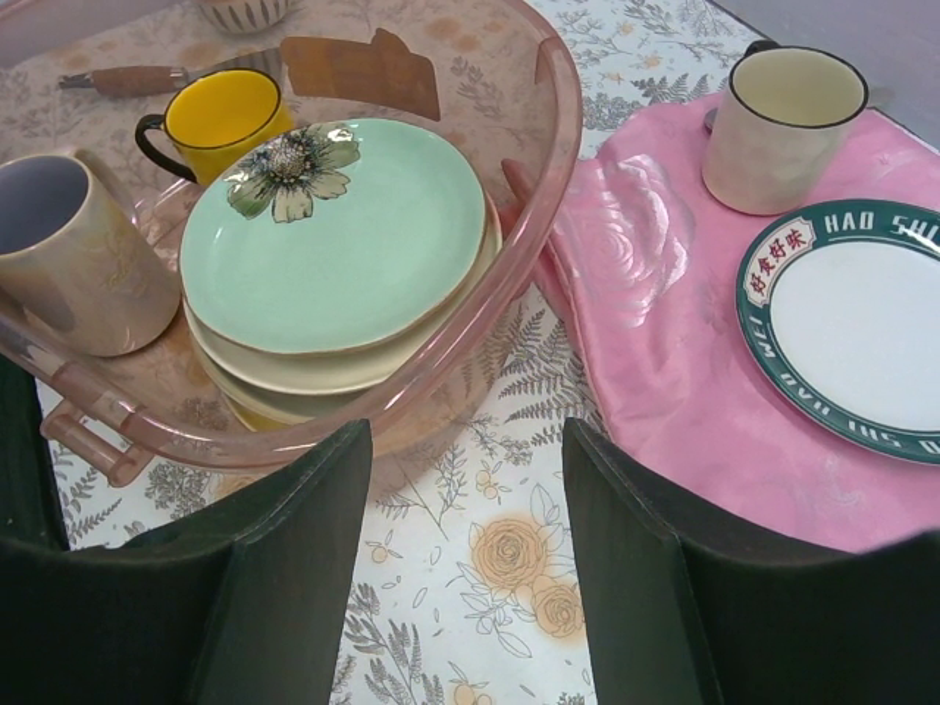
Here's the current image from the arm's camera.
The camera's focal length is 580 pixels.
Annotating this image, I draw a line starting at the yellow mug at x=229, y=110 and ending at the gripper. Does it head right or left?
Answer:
right
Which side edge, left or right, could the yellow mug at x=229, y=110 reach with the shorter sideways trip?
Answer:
left
